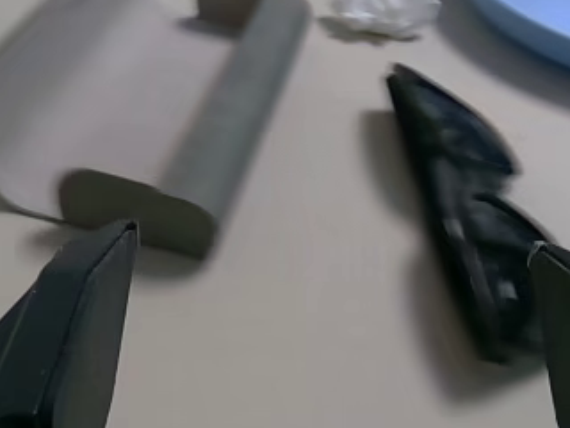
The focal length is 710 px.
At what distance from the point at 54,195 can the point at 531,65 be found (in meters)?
0.258

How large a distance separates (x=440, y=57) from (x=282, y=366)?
21.7cm

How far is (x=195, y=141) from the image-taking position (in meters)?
0.257

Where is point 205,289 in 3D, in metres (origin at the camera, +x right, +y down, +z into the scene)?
(-0.026, 0.025, 0.234)

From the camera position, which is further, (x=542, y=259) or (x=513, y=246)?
(x=513, y=246)

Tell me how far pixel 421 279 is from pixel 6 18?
231 millimetres

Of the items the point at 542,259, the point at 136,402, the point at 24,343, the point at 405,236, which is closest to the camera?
the point at 24,343

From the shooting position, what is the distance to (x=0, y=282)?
0.716 feet

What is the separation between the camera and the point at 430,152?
0.290 metres

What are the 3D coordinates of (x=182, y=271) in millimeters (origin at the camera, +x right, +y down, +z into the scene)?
(-35, 20, 240)

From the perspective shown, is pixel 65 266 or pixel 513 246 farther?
pixel 513 246

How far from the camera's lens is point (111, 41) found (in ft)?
1.063

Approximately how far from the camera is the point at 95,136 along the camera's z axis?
0.286 metres

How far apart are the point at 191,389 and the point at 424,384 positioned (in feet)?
0.236

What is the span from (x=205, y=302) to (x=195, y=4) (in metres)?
0.187

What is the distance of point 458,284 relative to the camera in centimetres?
24.5

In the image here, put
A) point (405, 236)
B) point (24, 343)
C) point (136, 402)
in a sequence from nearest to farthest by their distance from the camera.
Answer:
point (24, 343), point (136, 402), point (405, 236)

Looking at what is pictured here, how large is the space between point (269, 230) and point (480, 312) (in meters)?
0.079

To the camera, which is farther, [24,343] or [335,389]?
[335,389]

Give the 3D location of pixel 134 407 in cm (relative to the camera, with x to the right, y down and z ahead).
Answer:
(-4.3, 5.5, 19.8)

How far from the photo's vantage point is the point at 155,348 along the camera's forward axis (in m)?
0.214

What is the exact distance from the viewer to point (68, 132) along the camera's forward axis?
0.281 metres

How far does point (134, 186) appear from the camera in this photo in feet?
0.768
